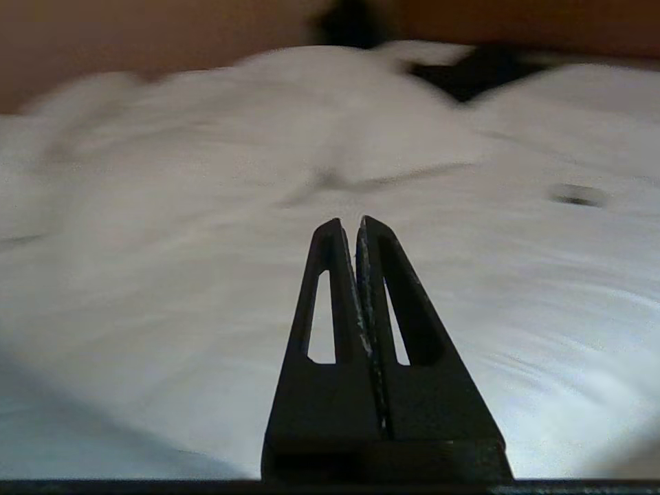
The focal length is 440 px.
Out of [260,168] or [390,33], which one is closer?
[260,168]

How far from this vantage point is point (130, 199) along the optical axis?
2.939ft

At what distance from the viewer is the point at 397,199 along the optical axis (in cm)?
97.9

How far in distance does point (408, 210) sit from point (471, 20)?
1.083 meters

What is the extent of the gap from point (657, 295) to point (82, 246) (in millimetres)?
1013

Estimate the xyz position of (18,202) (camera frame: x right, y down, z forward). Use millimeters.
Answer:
(-699, -101, 974)

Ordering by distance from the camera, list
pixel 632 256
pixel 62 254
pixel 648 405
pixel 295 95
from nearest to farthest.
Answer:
1. pixel 648 405
2. pixel 632 256
3. pixel 62 254
4. pixel 295 95

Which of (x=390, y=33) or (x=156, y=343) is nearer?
(x=156, y=343)

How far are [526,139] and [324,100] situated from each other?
51.3cm

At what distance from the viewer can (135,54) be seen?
2002 millimetres

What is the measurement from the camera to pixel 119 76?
1507 millimetres

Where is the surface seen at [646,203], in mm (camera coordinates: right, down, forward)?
(611, -86, 856)

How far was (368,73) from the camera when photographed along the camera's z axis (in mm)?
1164

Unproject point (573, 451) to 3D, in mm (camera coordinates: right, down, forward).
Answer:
(307, 257, 557)

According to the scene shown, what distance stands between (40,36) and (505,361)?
2135 mm

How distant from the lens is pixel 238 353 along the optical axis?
0.660m

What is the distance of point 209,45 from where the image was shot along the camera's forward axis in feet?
7.010

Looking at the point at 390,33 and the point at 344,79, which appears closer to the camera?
the point at 344,79

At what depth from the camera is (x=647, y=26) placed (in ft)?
3.824

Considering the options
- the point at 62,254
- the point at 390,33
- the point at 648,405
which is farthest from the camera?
the point at 390,33

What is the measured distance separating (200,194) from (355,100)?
43.4 cm

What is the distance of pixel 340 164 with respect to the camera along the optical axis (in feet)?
3.368

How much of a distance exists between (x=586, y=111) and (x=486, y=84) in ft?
0.985
